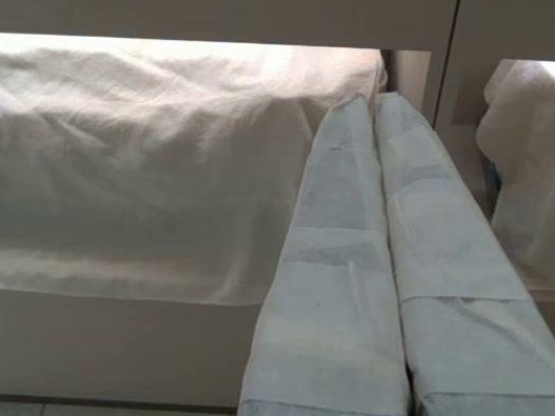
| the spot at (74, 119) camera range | 885 mm. |
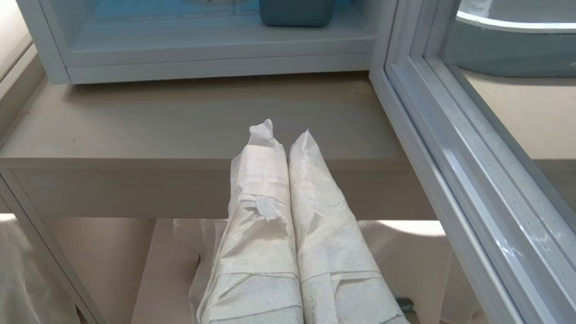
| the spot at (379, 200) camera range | 434 mm. |
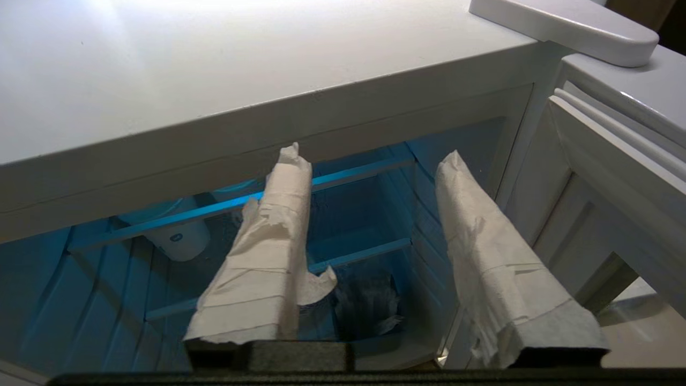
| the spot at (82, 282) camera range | 292 mm. |
